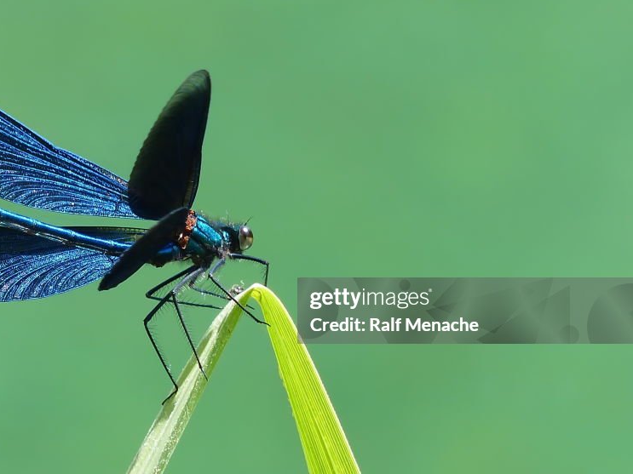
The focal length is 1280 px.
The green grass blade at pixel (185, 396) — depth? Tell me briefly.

Close to 0.158 meters.

